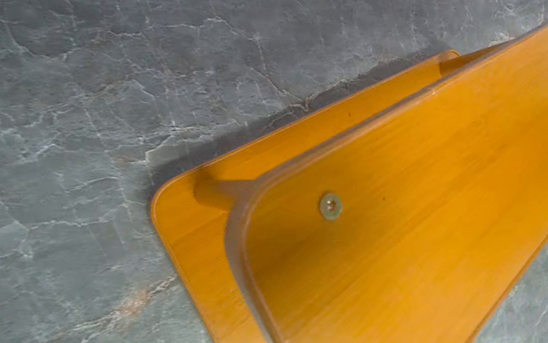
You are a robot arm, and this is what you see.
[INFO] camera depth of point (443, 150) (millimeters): 142
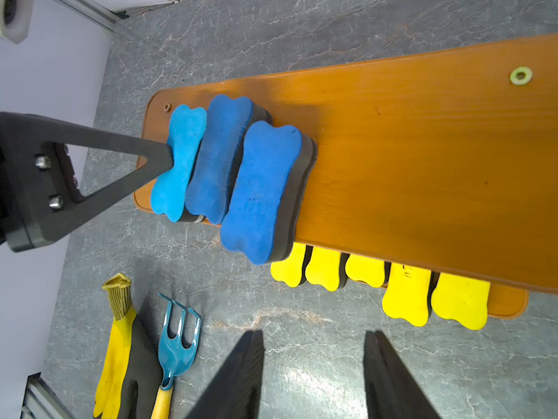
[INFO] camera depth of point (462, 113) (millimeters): 115
